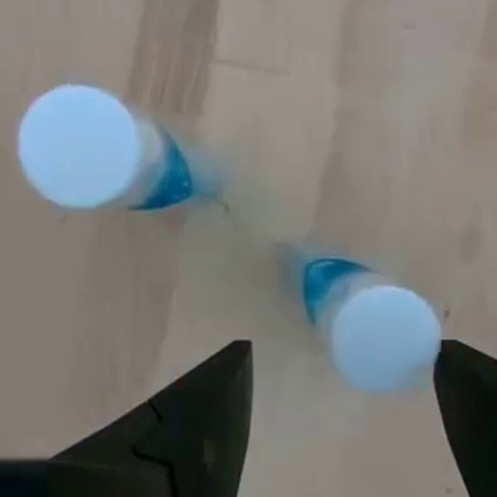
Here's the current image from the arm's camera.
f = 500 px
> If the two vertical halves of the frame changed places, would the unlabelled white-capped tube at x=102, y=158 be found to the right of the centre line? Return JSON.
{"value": "yes"}
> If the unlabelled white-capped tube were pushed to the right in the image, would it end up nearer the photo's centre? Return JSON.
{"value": "yes"}
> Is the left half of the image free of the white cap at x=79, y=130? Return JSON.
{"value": "no"}
